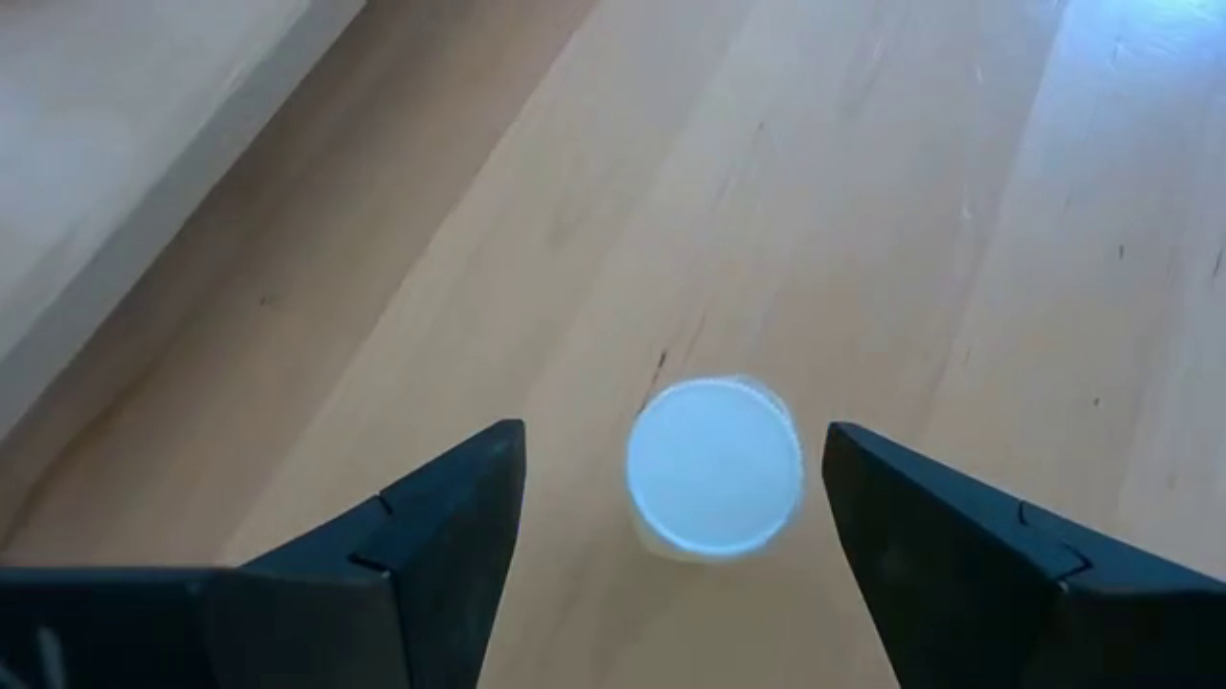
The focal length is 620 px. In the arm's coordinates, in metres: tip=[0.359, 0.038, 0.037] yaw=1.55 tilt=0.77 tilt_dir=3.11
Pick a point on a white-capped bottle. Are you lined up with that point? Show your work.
White-capped bottle: pixel (713, 469)
Spot straight below the gripper: (676, 457)
Offset right in the image ≈ 0.004 m
Offset up in the image ≈ -0.007 m
Image right, in the arm's axes = (cos(yaw), sin(yaw)) = (cos(1.55), sin(1.55)) = (0.021, 1.000)
Image up, in the arm's axes = (-sin(yaw), cos(yaw)) = (-1.000, 0.021)
Move = offset right * image right + offset up * image up = 0.004 * (0.021, 1.000) + (-0.007) * (-1.000, 0.021) = (0.007, 0.004) m
New position = tip + move = (0.359, 0.038) + (0.007, 0.004) = (0.366, 0.042) m
Length of the move = sqrt(0.007^2 + 0.004^2) = 0.008 m
Lined up (within 0.02 m)? 0.008 < 0.02, so yes
